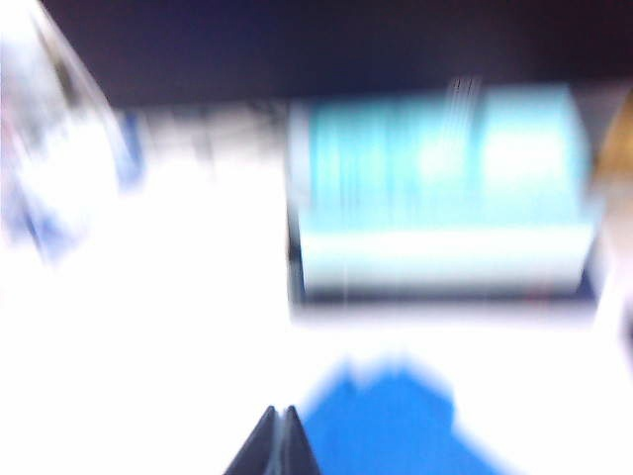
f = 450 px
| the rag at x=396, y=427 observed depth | 38.5cm |
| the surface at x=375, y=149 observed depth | 41.0cm |
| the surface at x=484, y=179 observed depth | 38.3cm |
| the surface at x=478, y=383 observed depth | 40.1cm |
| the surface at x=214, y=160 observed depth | 55.1cm |
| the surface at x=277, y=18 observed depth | 27.5cm |
